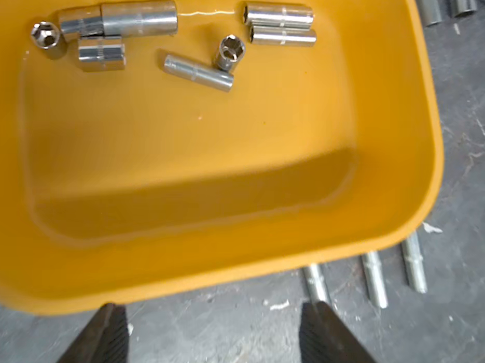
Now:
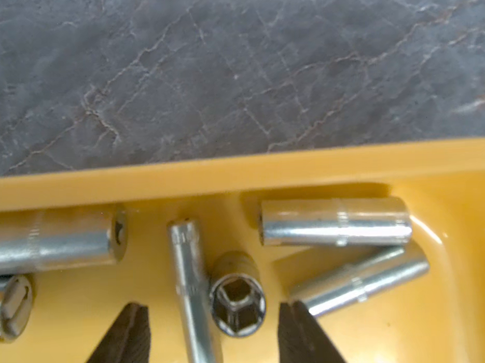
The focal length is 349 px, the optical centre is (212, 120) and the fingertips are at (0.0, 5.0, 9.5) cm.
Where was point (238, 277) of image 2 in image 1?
[238, 34]
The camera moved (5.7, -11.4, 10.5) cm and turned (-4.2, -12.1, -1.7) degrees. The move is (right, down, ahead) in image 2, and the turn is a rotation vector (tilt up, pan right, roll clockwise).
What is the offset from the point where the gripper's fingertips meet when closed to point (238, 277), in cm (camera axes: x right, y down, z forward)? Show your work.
Match in image 1: (238, 34)
Lens distortion: small
With the camera's turn undone = (238, 34) rotated by (4.2, 12.1, 1.7) degrees = (319, 4)
Shift in y = 4 − 277 = -273 px
Pixels from centre = 4 − 120 = -116 px
Depth = (focal length × move down − pixels from centre × move ahead) / shift = (349 × (-11.4) − (-116) × 10.5) / (-273) = (-3978.6 − (-1218)) / (-273) = -2760.6 / (-273) = 10.1 cm
Right of the camera ≈ 0.8 cm
Down from the camera ≈ 4.3 cm
From the fingertips = (right, down, depth) − fingertips = (0.8, 4.3, 10.1) − (0.0, 5.0, 9.5) = (0.8, -0.7, 0.6) cm
Between the fingers? maybe
